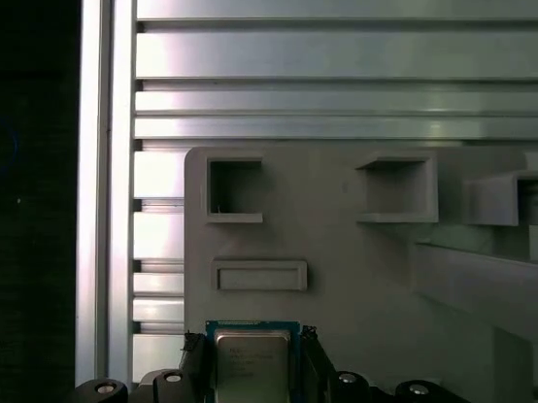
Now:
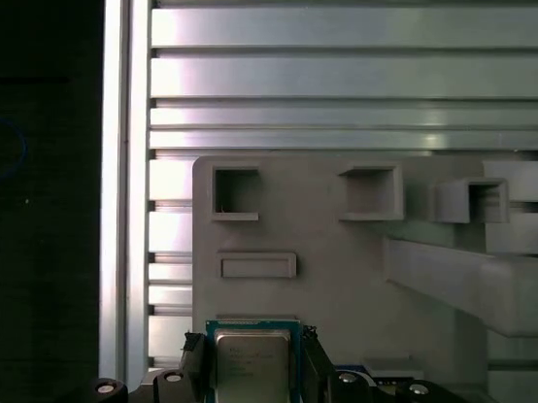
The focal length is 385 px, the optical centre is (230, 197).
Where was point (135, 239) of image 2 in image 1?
[117, 244]
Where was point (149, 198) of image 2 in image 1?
[133, 196]
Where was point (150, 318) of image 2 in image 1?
[134, 336]
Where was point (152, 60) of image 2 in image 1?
[138, 35]
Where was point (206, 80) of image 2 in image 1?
[200, 58]
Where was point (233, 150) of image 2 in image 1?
[232, 139]
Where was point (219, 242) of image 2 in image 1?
[216, 248]
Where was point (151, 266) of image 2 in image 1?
[136, 276]
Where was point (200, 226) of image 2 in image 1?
[193, 229]
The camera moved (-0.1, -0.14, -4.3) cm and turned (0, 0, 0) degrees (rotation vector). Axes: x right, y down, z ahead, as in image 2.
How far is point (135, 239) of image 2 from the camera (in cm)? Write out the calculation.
Same point in image 1: (117, 244)
Lens distortion: small
With the camera's turn undone = (117, 244) rotated by (0, 0, 0) degrees = (117, 244)
Parallax in x = 117 - 135 = -18 px
Pixels from centre = 117 - 230 = -113 px
Depth = (focal length * move right - pixels from centre * move ahead) / parallax = (385 * (-0.1) - (-113) * (-4.3)) / (-18) = (-38.5 - 485.9) / (-18) = -524.4 / (-18) = 29.1 cm
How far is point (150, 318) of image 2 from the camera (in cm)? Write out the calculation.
Same point in image 1: (134, 336)
Lens distortion: small
With the camera's turn undone = (134, 336) rotated by (0, 0, 0) degrees = (134, 336)
Parallax in y = 336 - 318 = 18 px
Pixels from centre = 336 - 197 = 139 px
Depth = (focal length * move down - pixels from centre * move ahead) / parallax = (385 * (-0.14) - 139 * (-4.3)) / 18 = (-53.9 - (-597.7)) / 18 = 543.8 / 18 = 30.2 cm
